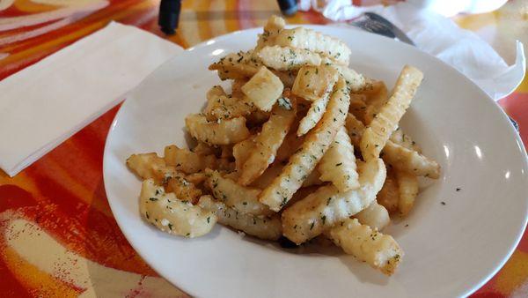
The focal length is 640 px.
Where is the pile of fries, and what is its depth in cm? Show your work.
Pixel: (293, 152)
Edge pixels: (129, 167), (412, 141)
Size in pixels = √((412 - 129)² + (167 - 141)²) = 284 px
Physical size ≈ 15.8 cm
Distance = focal length × physical size / size in pixels = 640 × 15.8 / 284 = 35.6 cm
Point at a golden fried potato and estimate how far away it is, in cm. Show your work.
Pixel: (308, 151)
Edge pixels: (271, 209), (347, 93)
Size in pixels = √((347 - 271)² + (209 - 93)²) = 139 px
Physical size ≈ 7.3 cm
Distance = focal length × physical size / size in pixels = 640 × 7.3 / 139 = 33.6 cm
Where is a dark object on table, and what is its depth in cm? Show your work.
Pixel: (380, 26)
Edge pixels: (355, 18), (414, 44)
Size in pixels = √((414 - 355)² + (44 - 18)²) = 64 px
Physical size ≈ 5.5 cm
Distance = focal length × physical size / size in pixels = 640 × 5.5 / 64 = 55.0 cm
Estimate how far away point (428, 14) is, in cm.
56.7
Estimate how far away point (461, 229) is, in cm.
34.5
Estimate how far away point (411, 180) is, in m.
0.375
